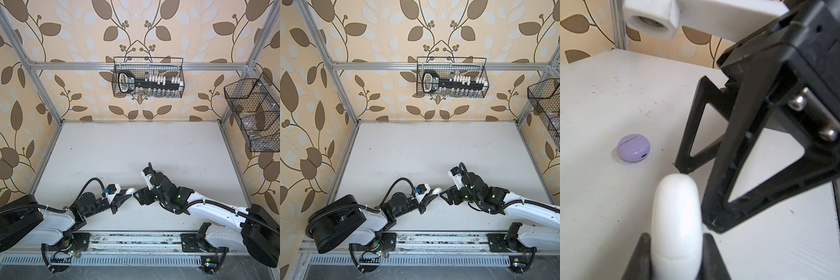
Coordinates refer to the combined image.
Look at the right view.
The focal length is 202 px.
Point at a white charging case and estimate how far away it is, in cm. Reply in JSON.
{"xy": [678, 215], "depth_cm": 7.7}
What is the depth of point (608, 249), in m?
0.204
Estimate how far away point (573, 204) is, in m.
0.243
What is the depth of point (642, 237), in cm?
8.8
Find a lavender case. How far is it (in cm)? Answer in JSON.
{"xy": [632, 149], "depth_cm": 29.6}
